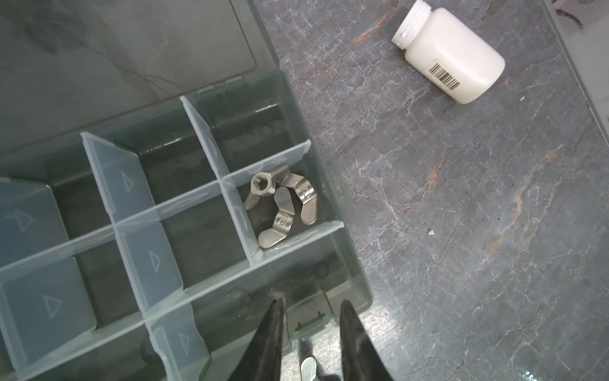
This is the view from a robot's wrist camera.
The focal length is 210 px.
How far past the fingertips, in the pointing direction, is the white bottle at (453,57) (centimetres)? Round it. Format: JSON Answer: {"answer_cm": 18}
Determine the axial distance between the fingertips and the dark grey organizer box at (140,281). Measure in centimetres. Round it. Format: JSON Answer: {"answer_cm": 4}
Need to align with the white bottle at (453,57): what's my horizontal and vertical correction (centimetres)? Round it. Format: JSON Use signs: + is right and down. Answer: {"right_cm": 14, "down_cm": -10}
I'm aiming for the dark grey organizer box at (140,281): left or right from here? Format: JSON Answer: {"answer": "left"}
